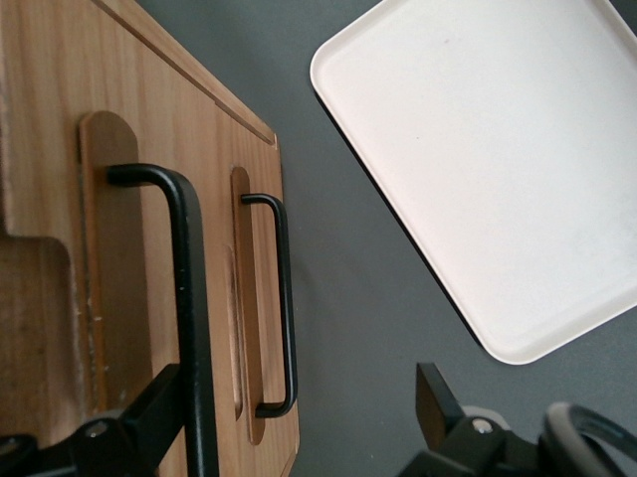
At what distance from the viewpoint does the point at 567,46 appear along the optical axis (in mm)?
364

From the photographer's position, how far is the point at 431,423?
4.40 inches

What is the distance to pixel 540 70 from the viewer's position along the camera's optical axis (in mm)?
369

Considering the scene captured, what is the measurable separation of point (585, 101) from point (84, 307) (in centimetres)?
43.4

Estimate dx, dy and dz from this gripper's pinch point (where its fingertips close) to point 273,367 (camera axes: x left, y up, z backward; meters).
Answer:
(0.032, -0.054, -0.164)

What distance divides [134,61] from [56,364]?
132 mm

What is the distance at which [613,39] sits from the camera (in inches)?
14.06

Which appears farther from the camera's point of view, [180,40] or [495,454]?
[180,40]

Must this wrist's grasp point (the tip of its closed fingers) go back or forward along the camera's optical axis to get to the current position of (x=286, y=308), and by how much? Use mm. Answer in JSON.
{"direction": "forward", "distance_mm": 127}

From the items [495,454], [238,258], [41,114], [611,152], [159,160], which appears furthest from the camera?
[611,152]

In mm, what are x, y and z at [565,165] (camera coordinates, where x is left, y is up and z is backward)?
(-234, 71, -367)

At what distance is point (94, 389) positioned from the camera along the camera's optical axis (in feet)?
0.437

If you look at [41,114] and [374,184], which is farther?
[374,184]

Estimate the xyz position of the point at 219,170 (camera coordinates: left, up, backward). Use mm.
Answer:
(69, 46, -256)

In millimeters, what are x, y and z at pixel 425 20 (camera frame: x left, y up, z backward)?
(-103, 221, -385)

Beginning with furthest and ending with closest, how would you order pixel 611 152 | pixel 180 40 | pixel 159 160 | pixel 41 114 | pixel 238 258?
pixel 180 40 > pixel 611 152 > pixel 238 258 > pixel 159 160 > pixel 41 114

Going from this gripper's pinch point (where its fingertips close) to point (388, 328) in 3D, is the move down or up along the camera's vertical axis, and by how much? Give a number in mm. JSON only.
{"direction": "down", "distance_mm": 40}

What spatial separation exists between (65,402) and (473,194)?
361 mm

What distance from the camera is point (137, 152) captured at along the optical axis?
166 millimetres

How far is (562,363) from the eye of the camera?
0.372 meters

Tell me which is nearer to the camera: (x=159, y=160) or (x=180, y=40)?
(x=159, y=160)

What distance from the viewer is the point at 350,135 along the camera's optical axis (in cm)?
39.7

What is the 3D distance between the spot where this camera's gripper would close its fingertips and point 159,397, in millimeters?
55

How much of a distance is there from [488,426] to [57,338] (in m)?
0.130

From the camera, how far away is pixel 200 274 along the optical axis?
15.2 centimetres

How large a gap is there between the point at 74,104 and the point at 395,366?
359mm

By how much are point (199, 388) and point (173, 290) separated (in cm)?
6.1
